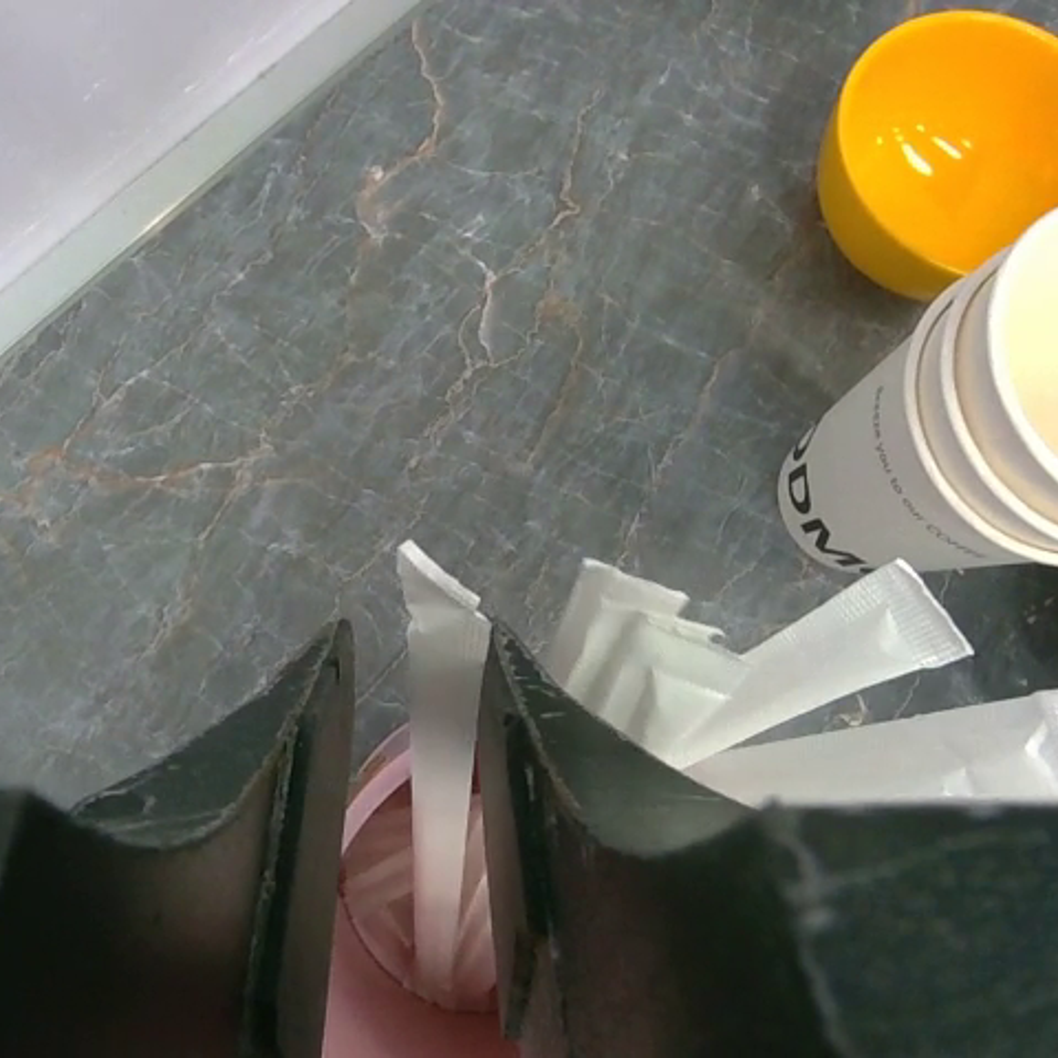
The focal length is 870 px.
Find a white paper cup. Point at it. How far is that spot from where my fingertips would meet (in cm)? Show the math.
Where the fingertips would meet: at (412, 639), depth ≈ 14.9 cm
White paper cup: at (1039, 325), depth ≈ 20.9 cm
Forward = object depth − fingertip depth = 20.9 − 14.9 = 6.0 cm
Right of the fingertips ≈ 15.2 cm
Down from the fingertips ≈ -6.9 cm
Distance = √(forward² + right² + down²) = √(6.0² + 15.2² + (-6.9)²) = 17.7 cm
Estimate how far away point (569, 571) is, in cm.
33.3
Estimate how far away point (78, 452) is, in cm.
33.2
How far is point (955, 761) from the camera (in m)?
0.118
